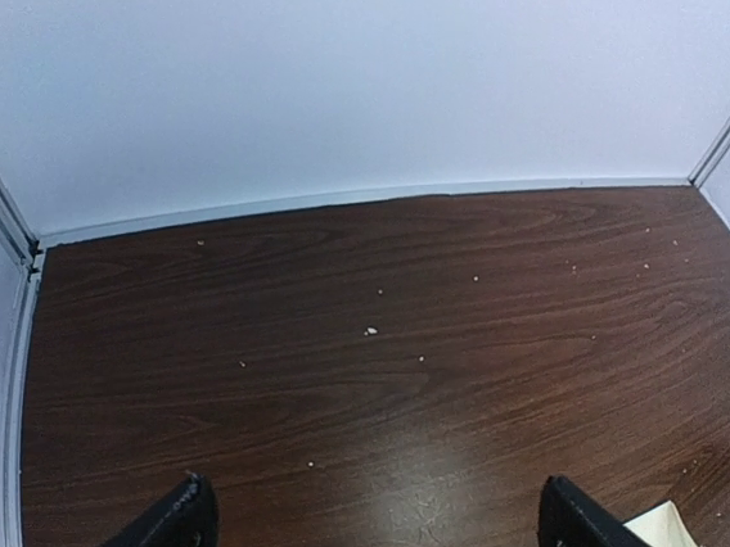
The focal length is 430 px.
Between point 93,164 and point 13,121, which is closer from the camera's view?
point 13,121

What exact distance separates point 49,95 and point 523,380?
0.557 meters

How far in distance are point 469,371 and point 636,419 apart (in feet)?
0.657

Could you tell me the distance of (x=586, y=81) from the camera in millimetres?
489

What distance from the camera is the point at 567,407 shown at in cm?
38.7

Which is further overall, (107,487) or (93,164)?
(93,164)

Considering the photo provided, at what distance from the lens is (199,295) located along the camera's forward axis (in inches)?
16.49

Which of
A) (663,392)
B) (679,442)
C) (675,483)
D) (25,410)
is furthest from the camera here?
(663,392)

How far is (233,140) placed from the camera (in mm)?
444

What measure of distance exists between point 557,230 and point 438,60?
0.272 metres

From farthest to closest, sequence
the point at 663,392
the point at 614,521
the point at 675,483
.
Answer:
the point at 663,392
the point at 675,483
the point at 614,521

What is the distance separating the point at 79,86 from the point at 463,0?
39.6 cm

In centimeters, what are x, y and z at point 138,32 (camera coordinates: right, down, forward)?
(-21.0, -22.2, 32.0)

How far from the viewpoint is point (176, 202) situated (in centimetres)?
48.4

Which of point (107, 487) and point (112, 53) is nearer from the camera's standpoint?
point (107, 487)

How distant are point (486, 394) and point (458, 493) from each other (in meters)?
0.100

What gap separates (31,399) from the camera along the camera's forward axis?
1.061 feet

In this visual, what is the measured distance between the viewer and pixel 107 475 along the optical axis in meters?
0.299

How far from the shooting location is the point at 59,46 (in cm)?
29.9

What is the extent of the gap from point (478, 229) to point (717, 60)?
533mm

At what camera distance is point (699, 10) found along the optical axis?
1.351 ft

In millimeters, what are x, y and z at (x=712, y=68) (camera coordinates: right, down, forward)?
(577, -346, 503)

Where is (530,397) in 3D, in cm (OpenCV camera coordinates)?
(16.1, 12.1, 39.0)
